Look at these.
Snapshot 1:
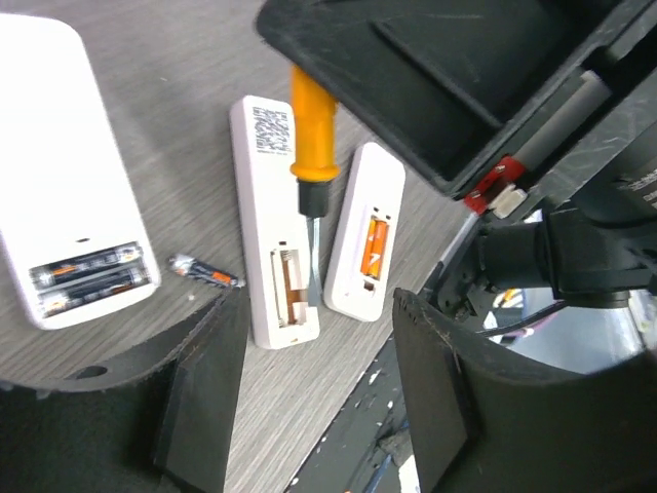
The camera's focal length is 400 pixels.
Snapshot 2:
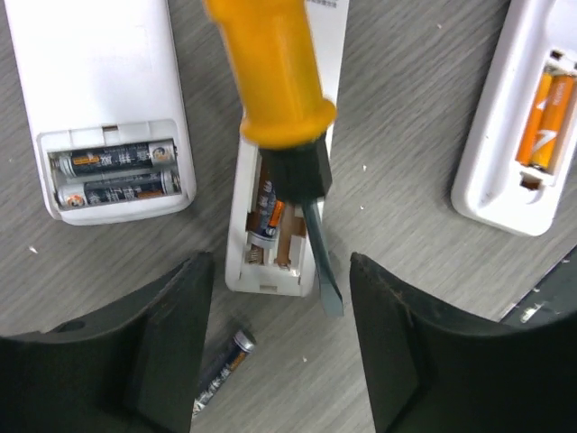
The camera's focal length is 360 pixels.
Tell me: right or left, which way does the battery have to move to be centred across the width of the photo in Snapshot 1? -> right
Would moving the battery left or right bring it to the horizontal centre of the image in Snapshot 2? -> right
